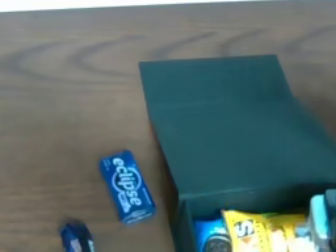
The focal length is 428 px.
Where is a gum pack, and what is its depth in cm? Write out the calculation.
Location: (129, 185)
Edge pixels: (113, 153), (140, 219)
Apparent size = √((140 − 113)² + (219 − 153)²) = 71 px
Physical size ≈ 8.0 cm
Distance = focal length × physical size ÷ apparent size = 428 × 8.0 ÷ 71 = 48.2 cm
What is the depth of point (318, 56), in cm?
62.9
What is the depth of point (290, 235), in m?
0.410
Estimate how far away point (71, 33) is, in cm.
58.6
